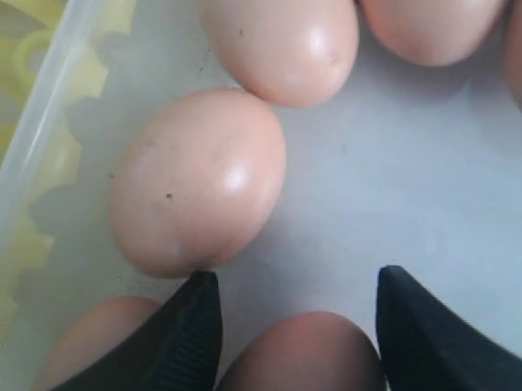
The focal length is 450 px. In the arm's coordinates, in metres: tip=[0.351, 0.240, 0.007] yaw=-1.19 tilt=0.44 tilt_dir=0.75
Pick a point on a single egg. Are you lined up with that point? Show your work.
Single egg: pixel (302, 364)
Where the gripper would land: (297, 304)
Offset right in the image ≈ 0.005 m
Offset up in the image ≈ -0.007 m
Image right, in the arm's axes = (cos(yaw), sin(yaw)) = (cos(-1.19), sin(-1.19)) = (0.372, -0.928)
Image up, in the arm's axes = (-sin(yaw), cos(yaw)) = (0.928, 0.372)
Move = offset right * image right + offset up * image up = 0.005 * (0.372, -0.928) + (-0.007) * (0.928, 0.372) = (-0.005, -0.007) m
New position = tip + move = (0.351, 0.240) + (-0.005, -0.007) = (0.346, 0.233) m
Length of the move = sqrt((-0.005)^2 + (-0.007)^2) = 0.009 m
Lined up (within 0.02 m)? 0.009 < 0.02, so yes
